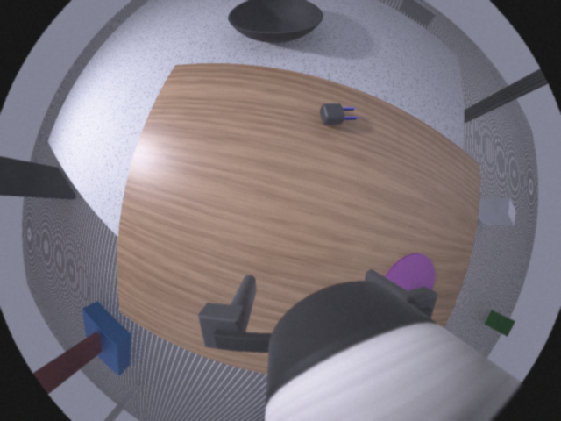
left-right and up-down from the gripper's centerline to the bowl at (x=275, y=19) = 36mm left, then 388mm up
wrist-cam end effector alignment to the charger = 31mm right, then 168mm up
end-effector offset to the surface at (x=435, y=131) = 212mm right, then 188mm up, then 42mm forward
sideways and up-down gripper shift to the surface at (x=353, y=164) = 56mm right, then 117mm up
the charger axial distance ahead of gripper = 24mm
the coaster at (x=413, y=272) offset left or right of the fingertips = 149mm right
